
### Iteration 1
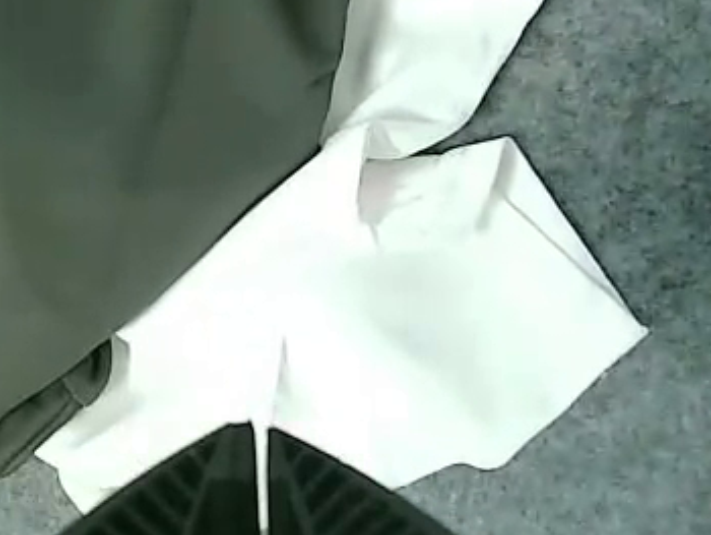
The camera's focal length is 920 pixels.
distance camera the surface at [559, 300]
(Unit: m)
Maybe 0.265 metres.
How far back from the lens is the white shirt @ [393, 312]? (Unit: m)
Estimated at 0.254 metres.

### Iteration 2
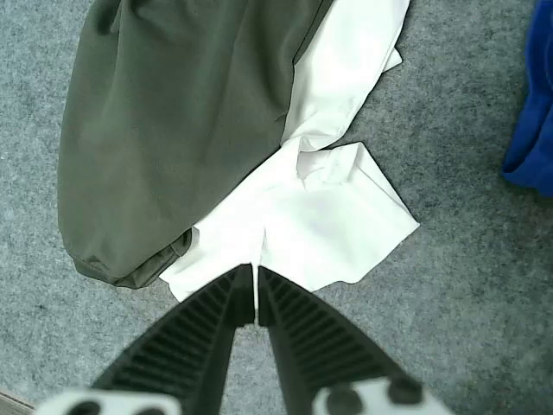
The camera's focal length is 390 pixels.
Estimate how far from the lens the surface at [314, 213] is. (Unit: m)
It's about 0.253 metres away.
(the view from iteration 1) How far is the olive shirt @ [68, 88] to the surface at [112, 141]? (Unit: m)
It's about 0.018 metres.
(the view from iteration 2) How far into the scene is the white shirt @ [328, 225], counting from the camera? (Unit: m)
I'd say 0.257 metres.
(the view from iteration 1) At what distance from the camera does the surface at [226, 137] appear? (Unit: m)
Approximately 0.240 metres.
